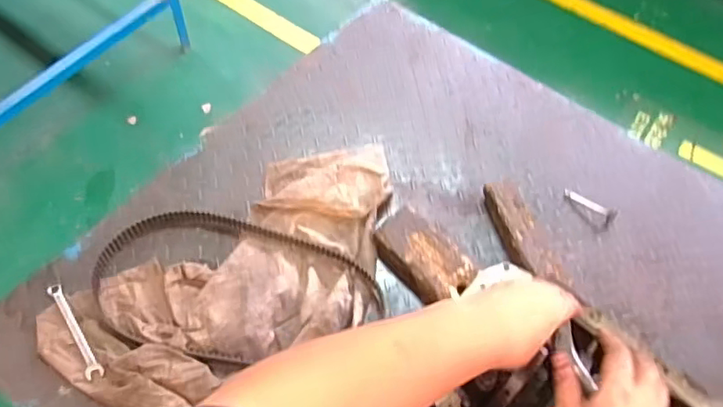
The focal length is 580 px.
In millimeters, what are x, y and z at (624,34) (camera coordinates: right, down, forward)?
(1008, -651, 2227)

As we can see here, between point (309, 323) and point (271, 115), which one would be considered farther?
point (271, 115)

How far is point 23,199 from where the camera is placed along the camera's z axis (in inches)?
76.64

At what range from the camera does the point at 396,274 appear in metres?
0.984

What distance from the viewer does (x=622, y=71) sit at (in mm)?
2145

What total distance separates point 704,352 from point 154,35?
202.2 cm

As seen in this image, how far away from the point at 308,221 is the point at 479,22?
1634 mm

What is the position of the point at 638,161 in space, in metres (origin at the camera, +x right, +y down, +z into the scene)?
(0.531, -0.080, 1.110)

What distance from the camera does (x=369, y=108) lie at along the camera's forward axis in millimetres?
1163

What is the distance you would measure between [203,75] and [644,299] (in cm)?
167.1

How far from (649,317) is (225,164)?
785mm

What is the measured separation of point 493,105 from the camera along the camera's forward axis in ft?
3.851

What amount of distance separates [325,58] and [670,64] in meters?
1.515

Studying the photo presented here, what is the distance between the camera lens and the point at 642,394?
1.598ft

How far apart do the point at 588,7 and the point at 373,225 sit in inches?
68.65

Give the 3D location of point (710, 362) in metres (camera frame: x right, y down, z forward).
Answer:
(0.552, 0.252, 0.917)

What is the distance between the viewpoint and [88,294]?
0.934m

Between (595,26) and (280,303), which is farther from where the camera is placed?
(595,26)

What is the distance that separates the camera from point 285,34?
87.03 inches

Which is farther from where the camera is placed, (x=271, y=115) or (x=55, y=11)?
(x=55, y=11)

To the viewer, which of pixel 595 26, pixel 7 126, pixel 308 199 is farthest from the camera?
pixel 595 26

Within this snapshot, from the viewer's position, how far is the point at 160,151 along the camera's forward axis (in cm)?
196.3

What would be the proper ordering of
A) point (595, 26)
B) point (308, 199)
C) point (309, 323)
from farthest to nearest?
1. point (595, 26)
2. point (308, 199)
3. point (309, 323)
